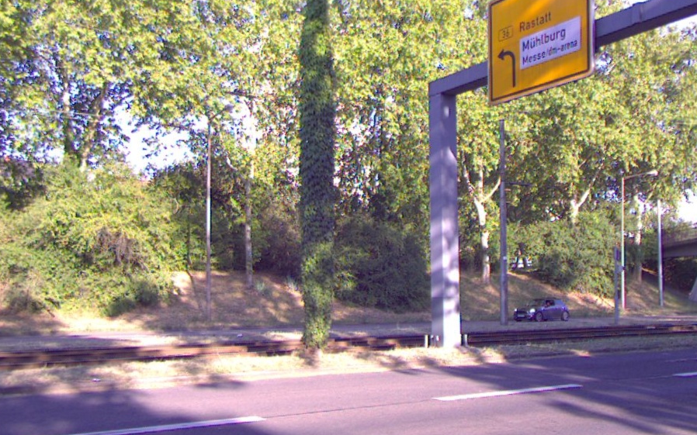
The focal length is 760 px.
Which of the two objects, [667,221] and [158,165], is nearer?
[158,165]

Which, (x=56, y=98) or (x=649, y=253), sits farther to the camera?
(x=649, y=253)

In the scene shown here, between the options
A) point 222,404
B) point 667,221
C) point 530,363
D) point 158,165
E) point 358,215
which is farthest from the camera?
point 667,221

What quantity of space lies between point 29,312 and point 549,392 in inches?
1162

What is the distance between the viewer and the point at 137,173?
39370mm

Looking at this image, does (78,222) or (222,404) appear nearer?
(222,404)

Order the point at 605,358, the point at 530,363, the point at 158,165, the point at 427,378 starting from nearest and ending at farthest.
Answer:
1. the point at 427,378
2. the point at 530,363
3. the point at 605,358
4. the point at 158,165

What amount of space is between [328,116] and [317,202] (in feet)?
5.47

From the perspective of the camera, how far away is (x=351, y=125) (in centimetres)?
4712

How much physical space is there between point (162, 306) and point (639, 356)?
1077 inches

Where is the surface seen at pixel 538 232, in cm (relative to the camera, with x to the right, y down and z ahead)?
(1510, 119, 6149)

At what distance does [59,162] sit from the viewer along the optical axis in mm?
35482

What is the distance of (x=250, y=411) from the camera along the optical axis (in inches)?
354

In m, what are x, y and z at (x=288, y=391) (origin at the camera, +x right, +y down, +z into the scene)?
(-0.87, 2.42, 10.83)

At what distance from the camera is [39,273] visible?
35081 mm

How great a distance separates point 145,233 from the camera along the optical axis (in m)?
35.5

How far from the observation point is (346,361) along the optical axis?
45.8 feet

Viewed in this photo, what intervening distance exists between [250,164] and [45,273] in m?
13.8

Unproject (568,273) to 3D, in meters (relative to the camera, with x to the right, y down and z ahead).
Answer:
(16.89, 4.21, 59.35)

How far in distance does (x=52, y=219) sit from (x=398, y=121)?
2272cm

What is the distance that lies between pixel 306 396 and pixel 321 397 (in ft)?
0.85

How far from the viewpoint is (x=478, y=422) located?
8472mm

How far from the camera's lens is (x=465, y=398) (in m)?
10.2
